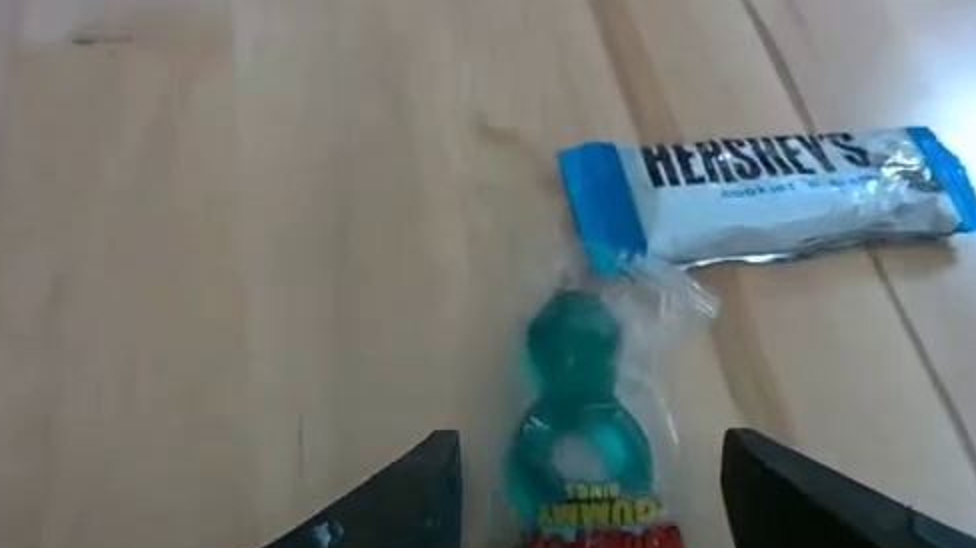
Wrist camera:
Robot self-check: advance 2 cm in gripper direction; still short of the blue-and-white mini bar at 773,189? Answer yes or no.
yes

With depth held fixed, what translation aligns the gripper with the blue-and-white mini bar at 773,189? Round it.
right by 4 cm and up by 4 cm

